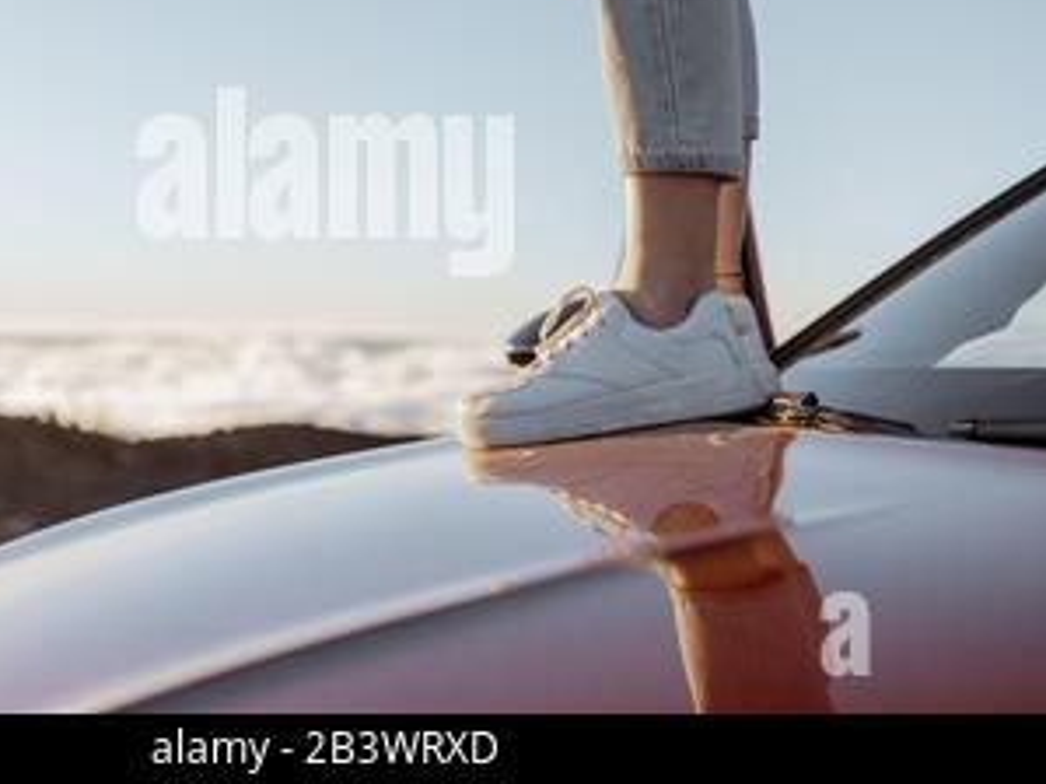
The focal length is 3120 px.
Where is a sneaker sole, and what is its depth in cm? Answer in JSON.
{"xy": [624, 411], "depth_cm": 254.0}
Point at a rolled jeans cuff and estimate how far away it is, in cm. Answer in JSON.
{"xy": [680, 162], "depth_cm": 264.5}
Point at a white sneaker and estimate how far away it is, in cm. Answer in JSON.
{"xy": [627, 376], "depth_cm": 255.5}
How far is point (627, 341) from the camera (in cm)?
257.8
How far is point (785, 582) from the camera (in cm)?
196.0
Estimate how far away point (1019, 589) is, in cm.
190.2
